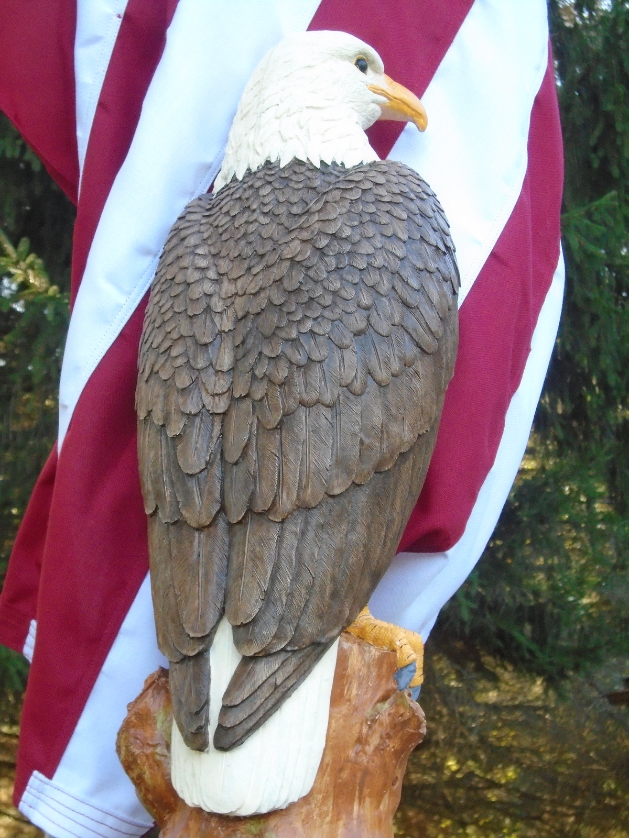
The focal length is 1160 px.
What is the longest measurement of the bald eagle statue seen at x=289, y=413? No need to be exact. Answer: about 62 centimetres
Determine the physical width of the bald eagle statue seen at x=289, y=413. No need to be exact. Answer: about 24 centimetres
